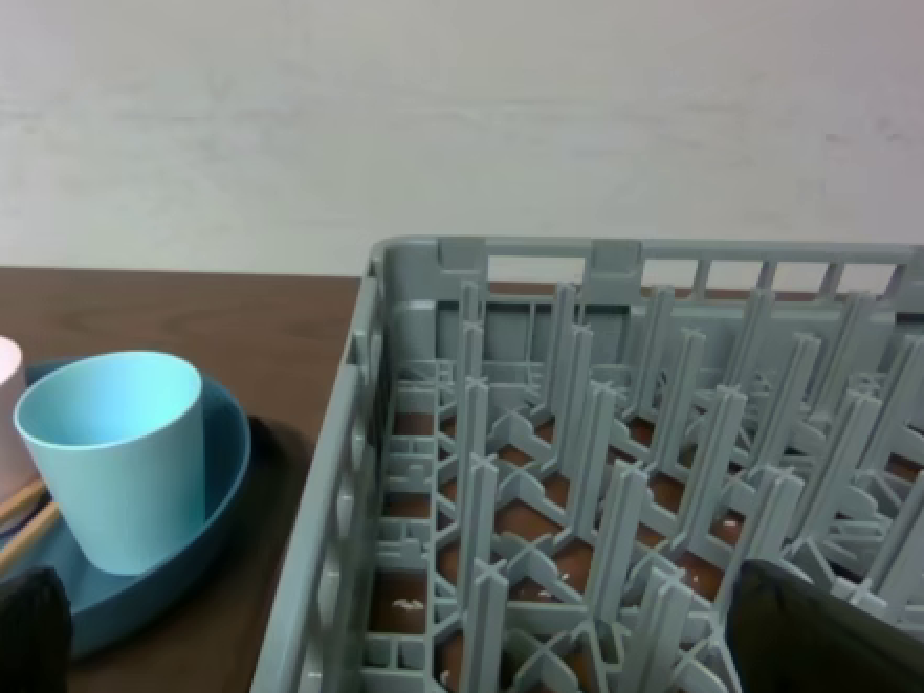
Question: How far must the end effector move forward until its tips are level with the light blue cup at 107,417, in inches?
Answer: 8.1 inches.

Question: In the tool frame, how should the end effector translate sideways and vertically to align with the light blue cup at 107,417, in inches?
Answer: Left by 5.1 inches; down by 3.1 inches.

